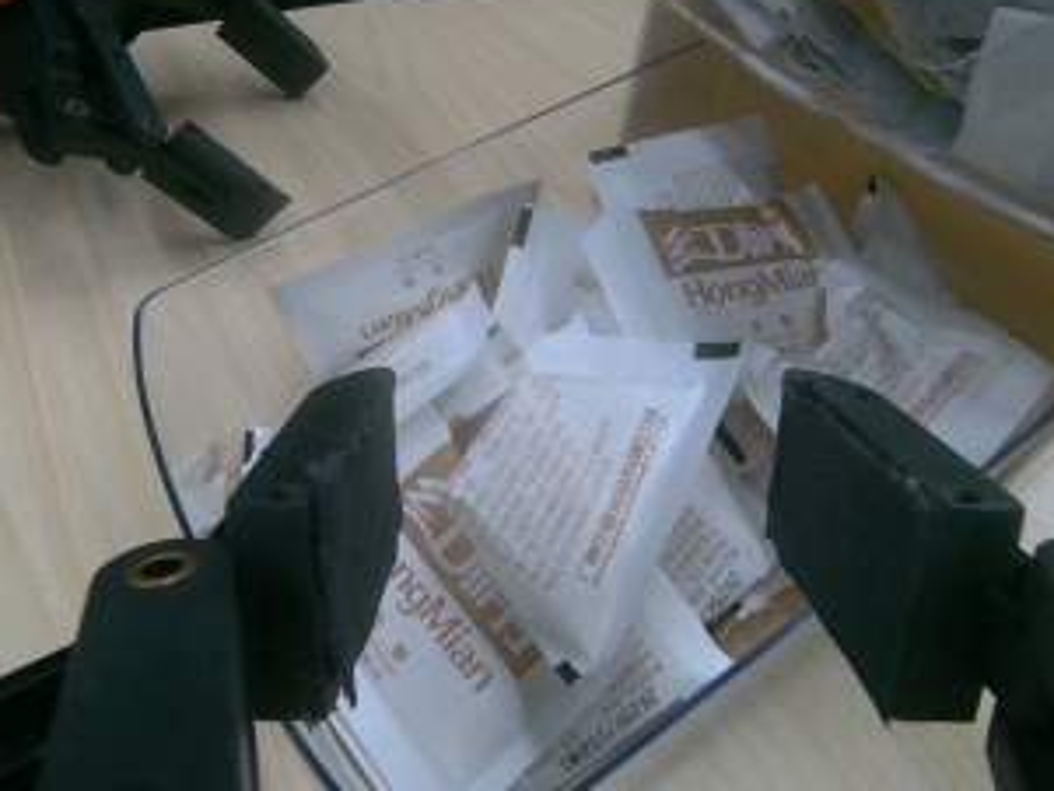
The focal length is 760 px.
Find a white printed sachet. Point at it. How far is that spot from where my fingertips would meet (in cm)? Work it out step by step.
Where the fingertips would meet: pixel (576, 429), depth ~ 11.2 cm
White printed sachet: pixel (576, 474), depth ~ 14.3 cm
Ahead = object depth - fingertip depth = 14.3 - 11.2 = 3.1 cm
Right of the fingertips ~ 0.2 cm
Down from the fingertips ~ 1.1 cm
Straight-line distance = sqrt(ahead**2 + right**2 + down**2) = sqrt(3.1**2 + 0.2**2 + 1.1**2) = 3.3 cm
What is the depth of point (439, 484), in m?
0.150
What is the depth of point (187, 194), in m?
0.243
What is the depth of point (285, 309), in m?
0.173
